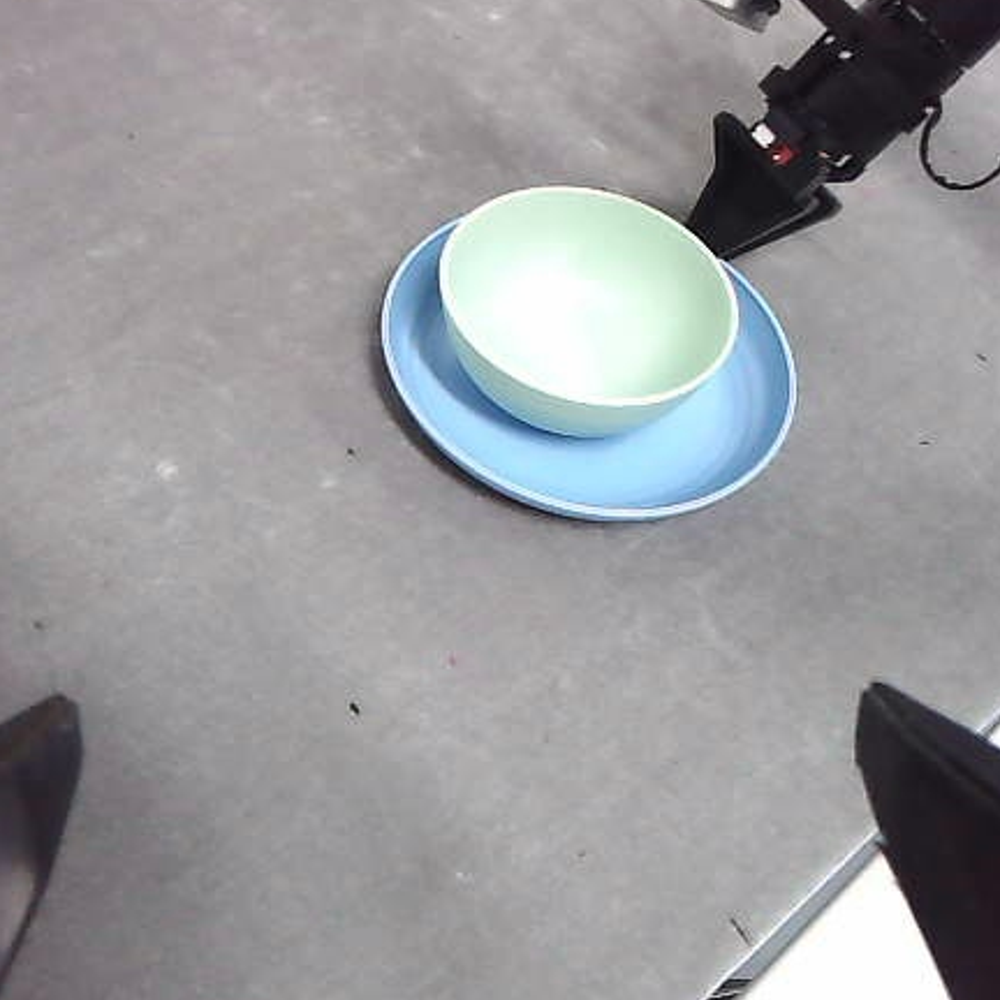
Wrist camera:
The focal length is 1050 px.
Q1. Is the green bowl at (591,313) at a distance of less than 8.5 inches from the tips of the gripper fingers? Yes or no?
A1. no

Q2. How far is the blue plate at (658,471) from where the fingertips are? Tell me briefly.
A2. Right now, the blue plate at (658,471) is 14.6 inches from the gripper tips.

